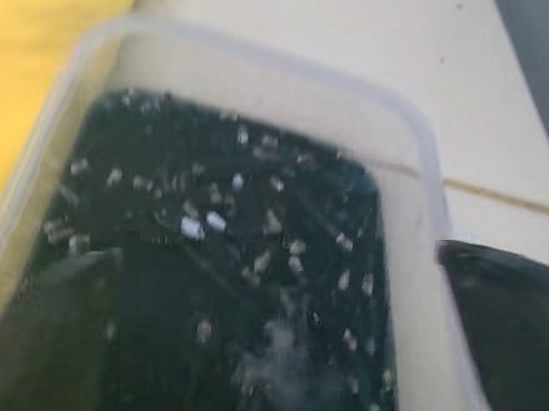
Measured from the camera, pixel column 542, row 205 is 0.314 m away.
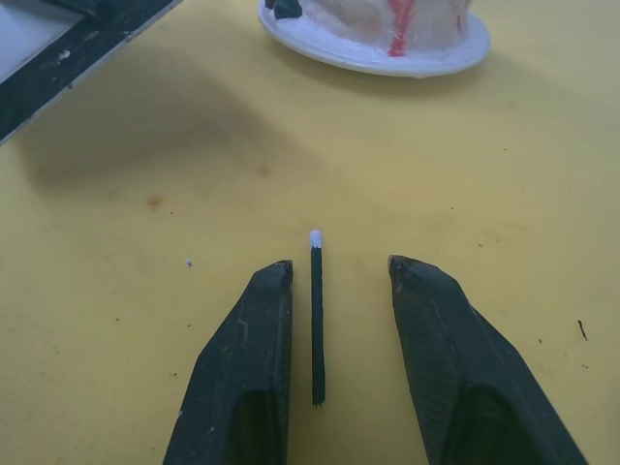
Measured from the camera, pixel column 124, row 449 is 0.077 m away.
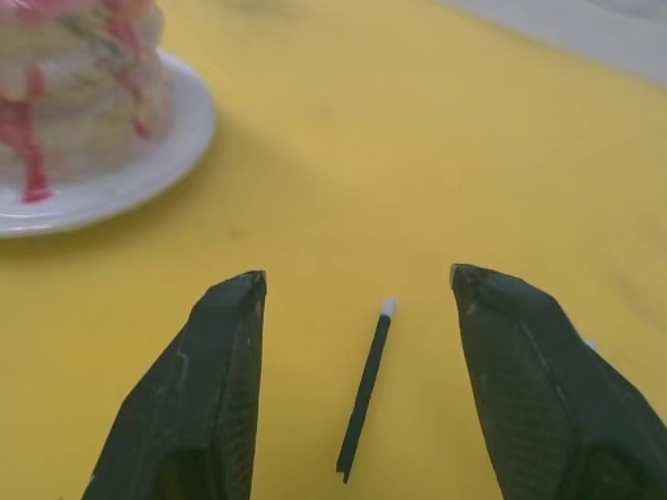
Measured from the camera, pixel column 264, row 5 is 0.313 m away.
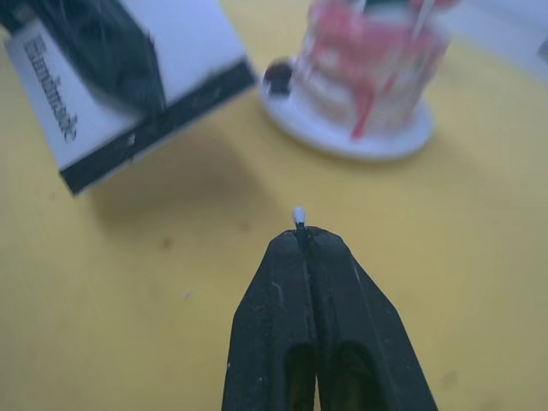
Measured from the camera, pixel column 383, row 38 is 0.177 m away.
